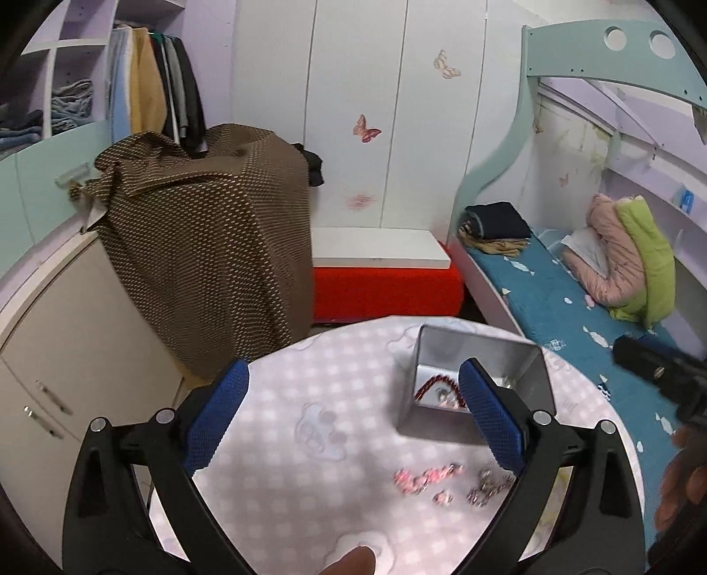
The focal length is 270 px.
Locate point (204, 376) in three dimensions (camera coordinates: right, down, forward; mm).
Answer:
(-527, 325, 814)

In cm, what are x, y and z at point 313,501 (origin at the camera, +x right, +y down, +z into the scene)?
(-3.4, 18.5, 17.5)

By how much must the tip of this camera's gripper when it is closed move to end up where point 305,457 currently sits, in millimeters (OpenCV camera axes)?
(-45, 124, 80)

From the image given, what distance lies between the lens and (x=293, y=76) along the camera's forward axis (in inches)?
35.50

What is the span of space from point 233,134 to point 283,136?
11.18 inches

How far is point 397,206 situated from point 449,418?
122.9cm

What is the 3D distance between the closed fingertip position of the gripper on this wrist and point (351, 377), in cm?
17.3

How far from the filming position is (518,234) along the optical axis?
3.630 ft

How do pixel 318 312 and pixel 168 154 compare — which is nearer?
pixel 168 154

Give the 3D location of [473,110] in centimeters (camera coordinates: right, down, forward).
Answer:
(57.4, -83.4, 101.7)

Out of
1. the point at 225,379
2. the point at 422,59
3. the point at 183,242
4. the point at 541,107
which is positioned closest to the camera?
the point at 225,379

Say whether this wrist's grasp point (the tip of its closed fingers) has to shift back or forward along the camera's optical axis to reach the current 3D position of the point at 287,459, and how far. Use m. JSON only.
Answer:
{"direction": "forward", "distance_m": 0.076}

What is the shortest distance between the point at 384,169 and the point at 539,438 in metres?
1.290

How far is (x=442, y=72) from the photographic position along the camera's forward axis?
0.909m

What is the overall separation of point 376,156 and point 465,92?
0.560 metres

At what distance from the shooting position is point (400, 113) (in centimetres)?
103.6

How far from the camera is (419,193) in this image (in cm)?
127.5

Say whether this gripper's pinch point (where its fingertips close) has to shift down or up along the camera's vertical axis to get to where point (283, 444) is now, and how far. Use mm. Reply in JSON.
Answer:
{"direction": "down", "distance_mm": 117}

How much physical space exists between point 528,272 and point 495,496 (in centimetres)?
111.5

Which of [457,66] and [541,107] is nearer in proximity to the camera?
[457,66]

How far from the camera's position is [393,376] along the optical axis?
0.293 m

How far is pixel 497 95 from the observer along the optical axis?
95.4cm

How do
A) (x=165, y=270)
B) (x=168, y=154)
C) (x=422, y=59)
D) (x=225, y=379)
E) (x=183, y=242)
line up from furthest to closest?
(x=422, y=59) > (x=168, y=154) > (x=165, y=270) > (x=183, y=242) > (x=225, y=379)

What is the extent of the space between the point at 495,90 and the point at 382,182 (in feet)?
2.566

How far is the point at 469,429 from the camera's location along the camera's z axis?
20.2 cm

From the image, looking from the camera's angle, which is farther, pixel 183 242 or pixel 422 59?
pixel 422 59

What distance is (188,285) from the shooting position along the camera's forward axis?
594 millimetres
